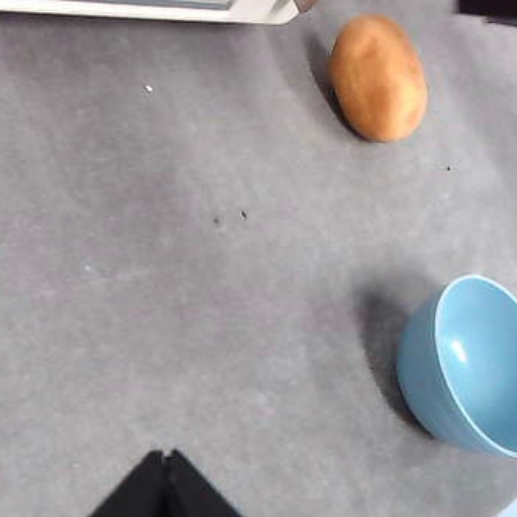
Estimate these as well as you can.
Please tell me how long the potato at (x=376, y=70) is. (in centimeters) Return JSON.
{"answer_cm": 9.3}

What's the potato at (x=376, y=70)'s width? (in centimeters) Return JSON.
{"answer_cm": 6.3}

the depth at the potato at (x=376, y=70)? (in centimeters) Return JSON.
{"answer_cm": 50.6}

